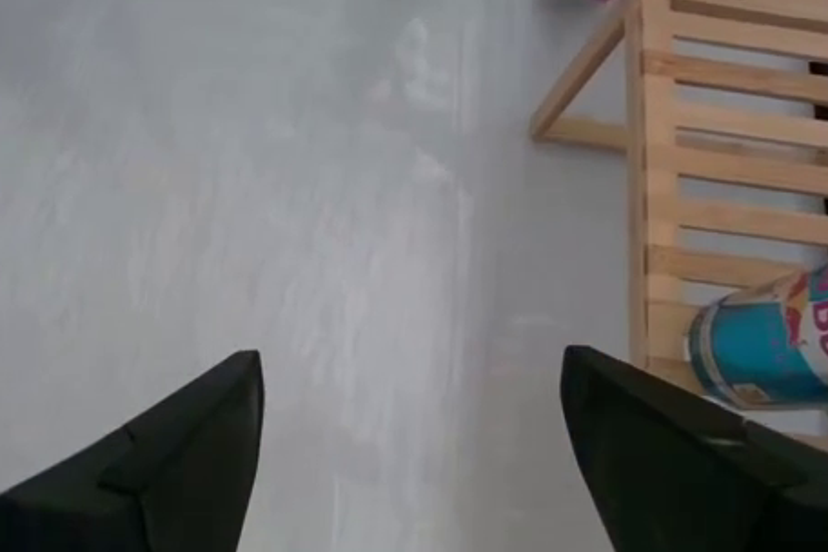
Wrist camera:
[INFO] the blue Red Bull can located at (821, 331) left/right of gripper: Right
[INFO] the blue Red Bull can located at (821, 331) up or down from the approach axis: Down
